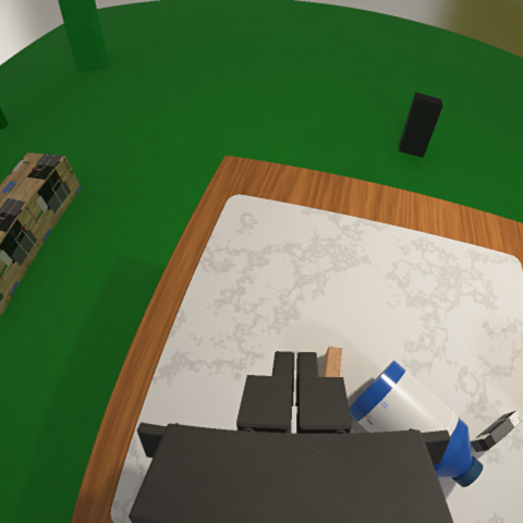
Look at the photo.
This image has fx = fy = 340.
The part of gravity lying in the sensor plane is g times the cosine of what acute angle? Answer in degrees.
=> 56 deg
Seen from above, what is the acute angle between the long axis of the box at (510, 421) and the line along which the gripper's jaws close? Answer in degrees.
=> 26 deg
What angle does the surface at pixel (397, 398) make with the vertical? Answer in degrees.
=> 83 deg
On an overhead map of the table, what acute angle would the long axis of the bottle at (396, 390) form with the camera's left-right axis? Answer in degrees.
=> 49 deg
